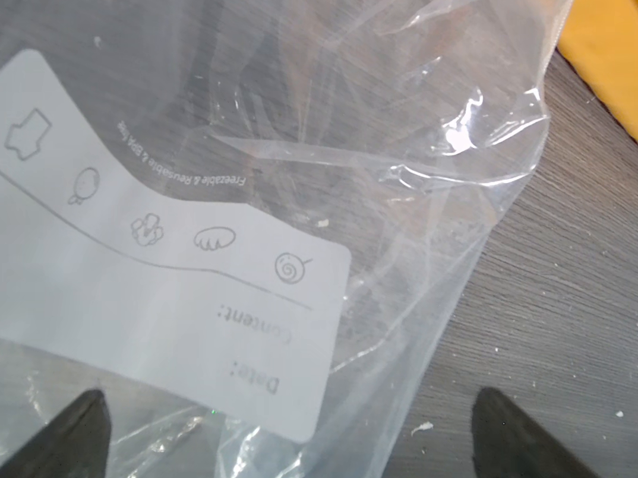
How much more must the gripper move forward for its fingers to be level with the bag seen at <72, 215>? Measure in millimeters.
59 millimeters

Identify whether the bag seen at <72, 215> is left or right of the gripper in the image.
left

